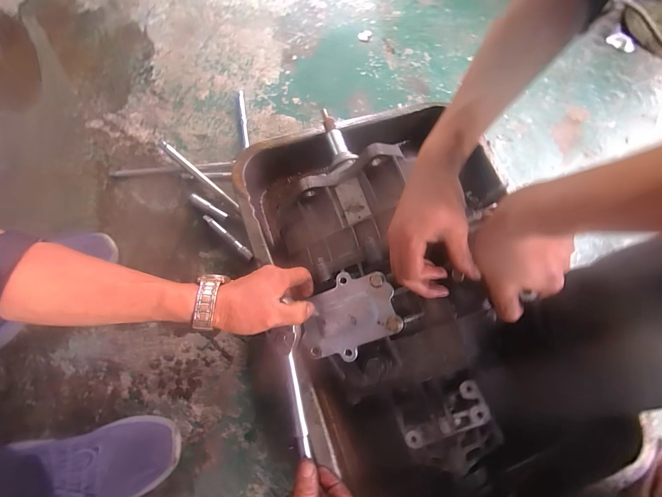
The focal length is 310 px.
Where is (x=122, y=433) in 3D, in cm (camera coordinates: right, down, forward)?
(-29.3, 25.9, 44.0)

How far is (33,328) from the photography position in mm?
509

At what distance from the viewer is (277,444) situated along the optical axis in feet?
1.574

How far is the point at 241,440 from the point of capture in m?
0.481

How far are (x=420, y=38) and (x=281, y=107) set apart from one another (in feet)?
1.281

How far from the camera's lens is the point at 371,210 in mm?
415

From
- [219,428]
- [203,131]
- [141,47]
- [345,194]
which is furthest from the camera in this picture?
[141,47]

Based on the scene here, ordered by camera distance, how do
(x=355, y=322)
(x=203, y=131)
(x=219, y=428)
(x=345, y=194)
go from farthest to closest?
(x=203, y=131), (x=219, y=428), (x=345, y=194), (x=355, y=322)

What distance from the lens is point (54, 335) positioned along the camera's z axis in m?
0.507

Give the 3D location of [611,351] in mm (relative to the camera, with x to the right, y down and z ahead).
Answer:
(460, 169, 514)

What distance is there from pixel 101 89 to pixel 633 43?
1281 mm

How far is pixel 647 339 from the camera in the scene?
49.2 cm

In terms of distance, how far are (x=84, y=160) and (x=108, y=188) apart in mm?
75

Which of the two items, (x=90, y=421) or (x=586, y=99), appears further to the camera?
(x=586, y=99)

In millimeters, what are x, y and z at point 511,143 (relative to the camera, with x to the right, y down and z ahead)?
(396, -231, 687)

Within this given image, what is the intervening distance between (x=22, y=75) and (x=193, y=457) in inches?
56.29

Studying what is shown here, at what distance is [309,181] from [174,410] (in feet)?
1.342

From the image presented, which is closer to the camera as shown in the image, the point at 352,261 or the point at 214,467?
the point at 352,261

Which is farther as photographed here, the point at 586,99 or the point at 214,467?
the point at 586,99

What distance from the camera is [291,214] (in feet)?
1.475

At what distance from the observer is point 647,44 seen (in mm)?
786

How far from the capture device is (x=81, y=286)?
0.298 meters

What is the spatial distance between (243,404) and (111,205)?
1.419 feet
